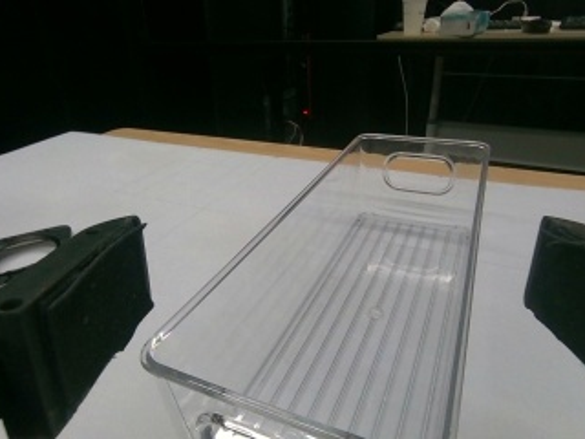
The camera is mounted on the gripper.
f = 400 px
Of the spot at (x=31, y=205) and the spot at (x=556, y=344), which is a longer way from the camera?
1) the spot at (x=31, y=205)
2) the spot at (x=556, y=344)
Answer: 1
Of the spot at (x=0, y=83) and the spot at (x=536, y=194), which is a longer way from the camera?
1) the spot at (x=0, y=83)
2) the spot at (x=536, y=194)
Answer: 1
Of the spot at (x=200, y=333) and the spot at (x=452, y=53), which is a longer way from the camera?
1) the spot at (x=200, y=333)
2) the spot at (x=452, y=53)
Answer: 2
